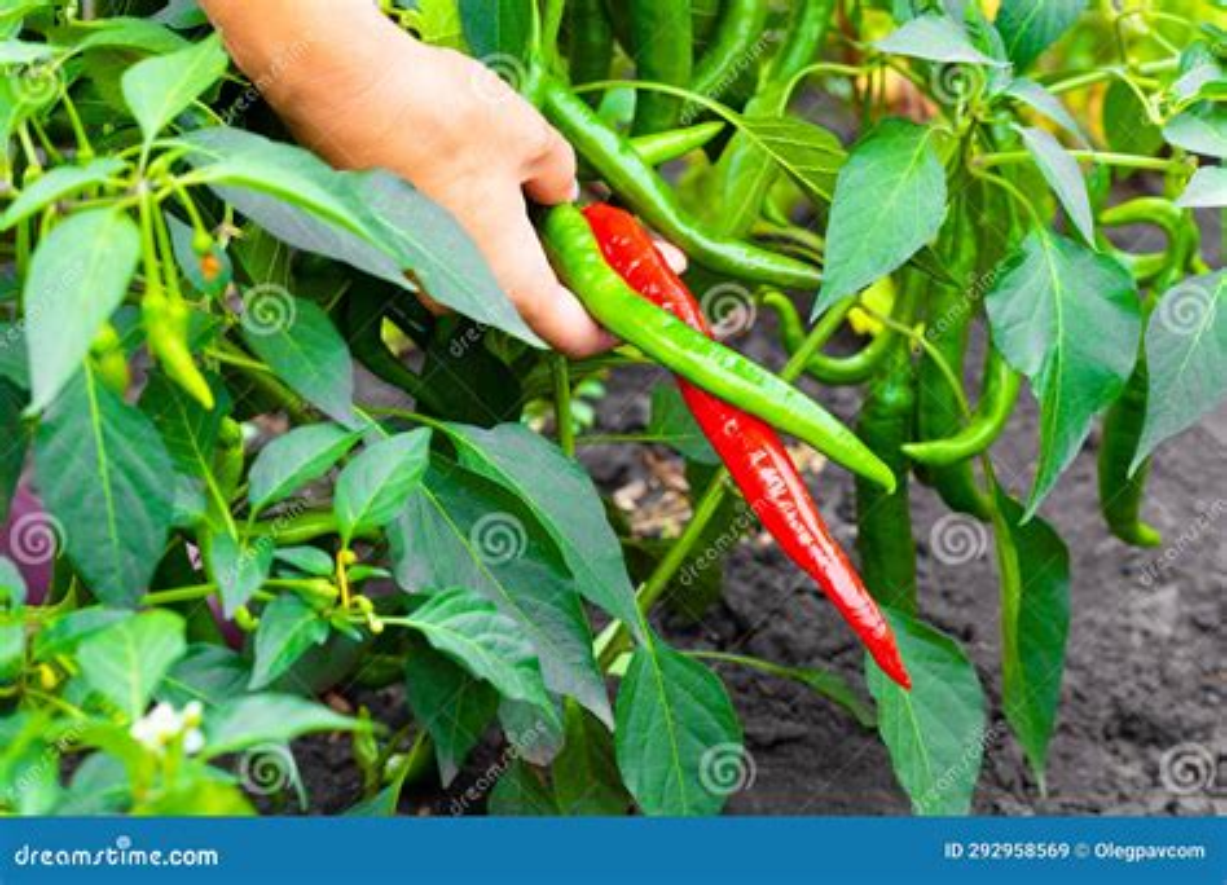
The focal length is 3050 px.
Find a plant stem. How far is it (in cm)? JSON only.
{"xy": [1083, 156], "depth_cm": 108.1}
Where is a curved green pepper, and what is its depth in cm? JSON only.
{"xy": [1137, 386], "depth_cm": 122.4}
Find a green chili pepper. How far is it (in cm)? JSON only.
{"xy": [695, 348], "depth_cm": 106.2}
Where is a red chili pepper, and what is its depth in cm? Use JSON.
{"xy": [751, 448], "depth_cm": 107.8}
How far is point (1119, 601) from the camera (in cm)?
145.0
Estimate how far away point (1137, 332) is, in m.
1.048
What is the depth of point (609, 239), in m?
1.109
